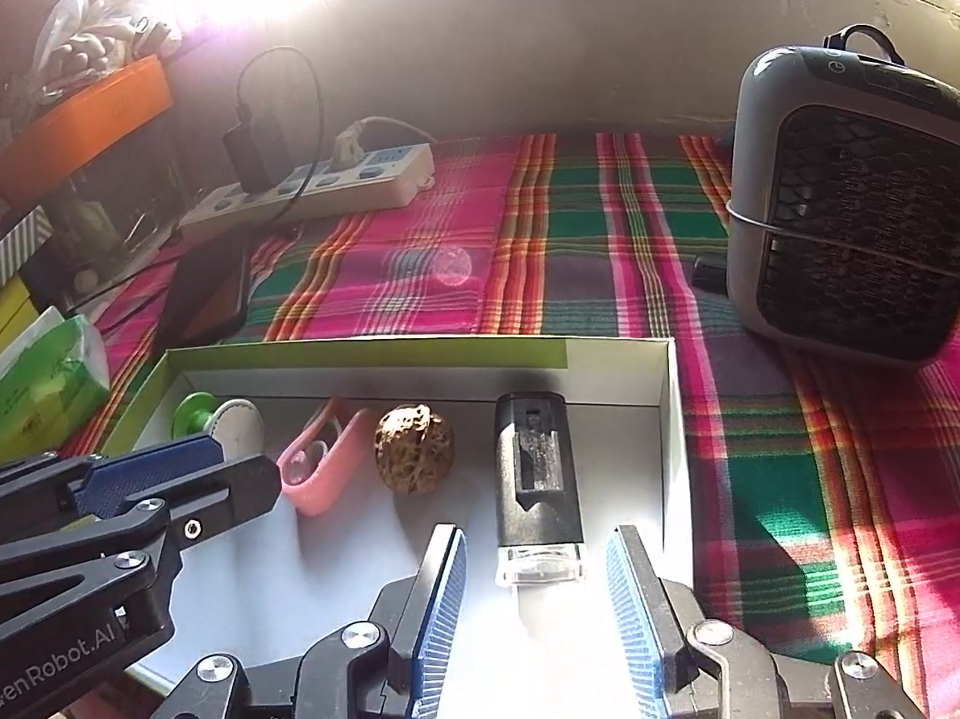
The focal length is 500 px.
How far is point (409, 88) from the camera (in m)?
0.413
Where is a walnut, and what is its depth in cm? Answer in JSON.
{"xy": [411, 440], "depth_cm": 16.3}
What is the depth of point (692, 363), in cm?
20.7
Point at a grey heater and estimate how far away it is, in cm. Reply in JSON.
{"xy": [867, 171], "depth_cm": 13.1}
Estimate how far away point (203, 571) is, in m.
0.163
